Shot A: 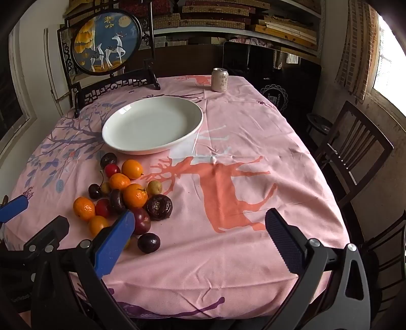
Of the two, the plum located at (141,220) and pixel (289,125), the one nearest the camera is the plum located at (141,220).
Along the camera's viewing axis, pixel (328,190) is 24.0 cm out.
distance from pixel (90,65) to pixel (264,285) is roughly 81.5 cm
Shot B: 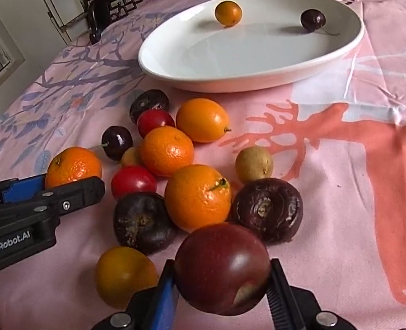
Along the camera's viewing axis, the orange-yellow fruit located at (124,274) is 13.0 cm out.
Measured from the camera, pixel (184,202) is 15.0 cm away.
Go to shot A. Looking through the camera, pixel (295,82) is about 106.6 cm away.
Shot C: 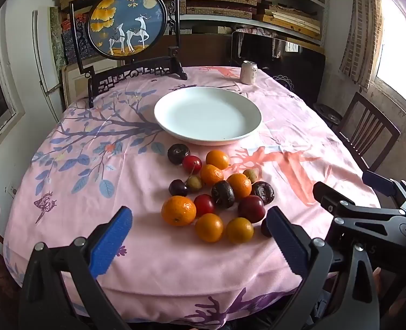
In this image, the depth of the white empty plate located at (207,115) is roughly 40.0 cm.
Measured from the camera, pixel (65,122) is 38.1 cm away.
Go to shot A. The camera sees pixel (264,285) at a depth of 14.5 cm.
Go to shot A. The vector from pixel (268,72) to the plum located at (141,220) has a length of 137.4 cm.
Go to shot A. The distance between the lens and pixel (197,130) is 37.0 cm.
